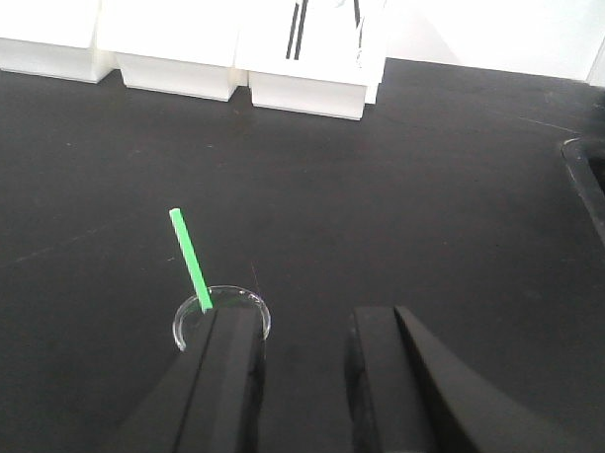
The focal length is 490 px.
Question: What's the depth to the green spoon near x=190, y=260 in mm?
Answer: 269 mm

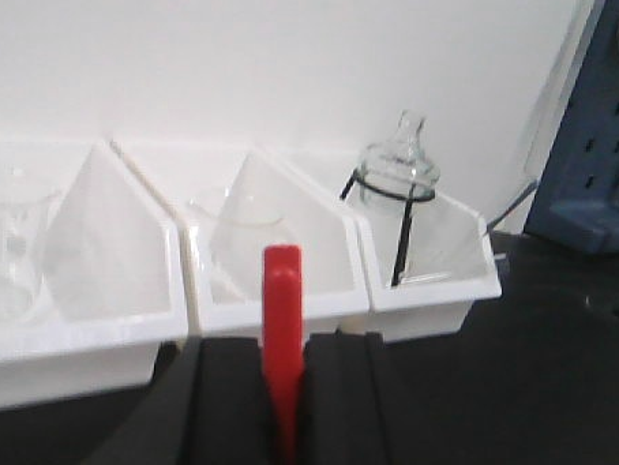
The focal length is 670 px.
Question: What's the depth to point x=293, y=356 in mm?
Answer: 105 mm

